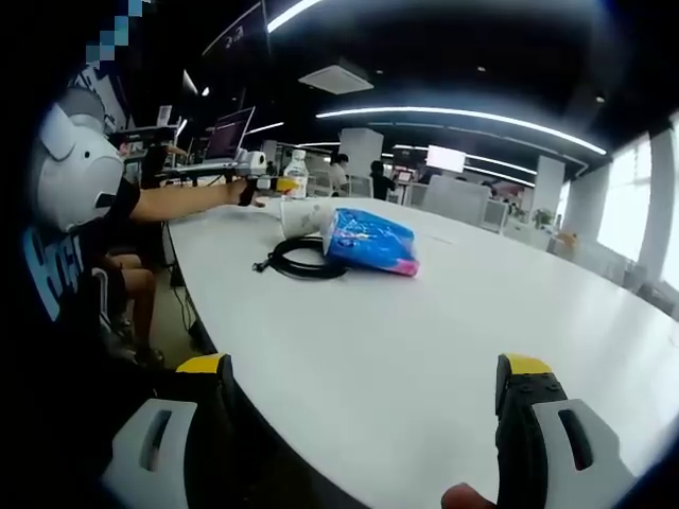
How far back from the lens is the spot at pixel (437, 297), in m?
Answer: Depth: 0.283 metres.
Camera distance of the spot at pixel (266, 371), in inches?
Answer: Somewhere near 5.4 inches.
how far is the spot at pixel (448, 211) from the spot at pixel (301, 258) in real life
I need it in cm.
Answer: Around 139.1 centimetres, point to point.
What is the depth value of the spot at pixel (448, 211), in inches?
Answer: It's roughly 58.2 inches from the lens.
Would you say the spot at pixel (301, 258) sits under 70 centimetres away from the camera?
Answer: Yes
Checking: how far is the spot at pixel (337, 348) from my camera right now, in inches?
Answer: It's about 6.9 inches away.
